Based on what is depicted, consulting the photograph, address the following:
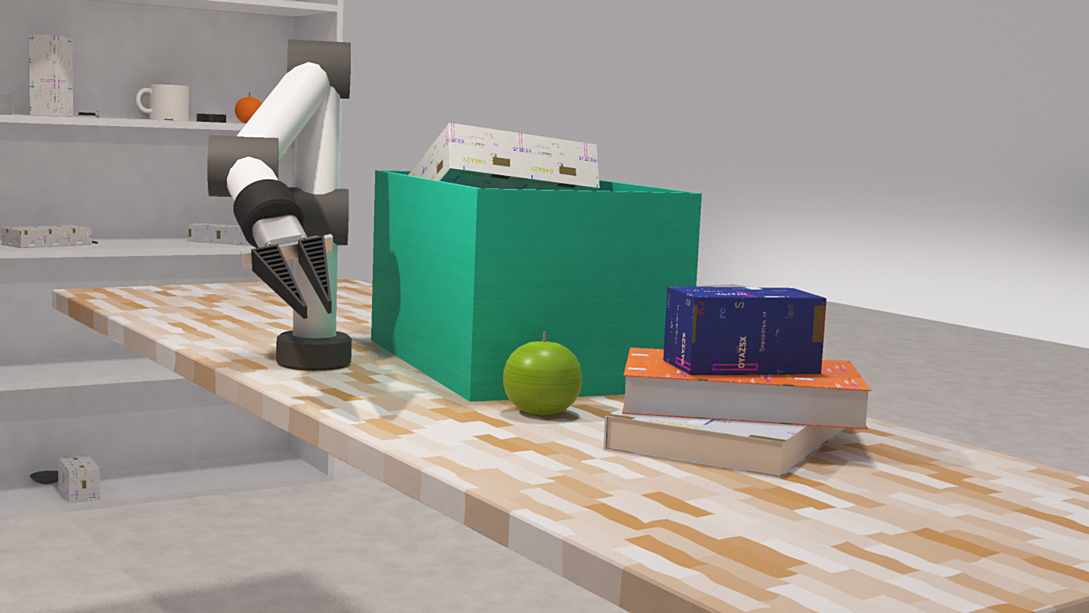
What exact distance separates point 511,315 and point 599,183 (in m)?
0.301

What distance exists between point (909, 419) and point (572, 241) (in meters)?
3.133

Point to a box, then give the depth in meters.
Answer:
[744,331], 1.197 meters

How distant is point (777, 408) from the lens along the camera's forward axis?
3.837 ft

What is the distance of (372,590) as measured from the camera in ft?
8.245

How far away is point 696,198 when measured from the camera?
1.422 m

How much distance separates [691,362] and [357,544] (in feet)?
5.698

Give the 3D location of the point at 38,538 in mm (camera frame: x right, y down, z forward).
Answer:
(-1056, 485, 2730)

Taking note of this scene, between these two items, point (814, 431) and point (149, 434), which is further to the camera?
point (149, 434)

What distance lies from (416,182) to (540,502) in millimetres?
601

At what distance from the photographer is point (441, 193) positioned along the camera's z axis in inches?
56.13

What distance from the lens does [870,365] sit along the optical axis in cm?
523.3

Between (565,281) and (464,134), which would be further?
(464,134)

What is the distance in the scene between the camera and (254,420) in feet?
11.179

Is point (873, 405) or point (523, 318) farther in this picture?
point (873, 405)

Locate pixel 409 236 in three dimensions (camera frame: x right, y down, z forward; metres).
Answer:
(-0.158, -0.083, 1.536)

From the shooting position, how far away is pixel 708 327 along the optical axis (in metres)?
1.187

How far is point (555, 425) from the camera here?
49.77 inches
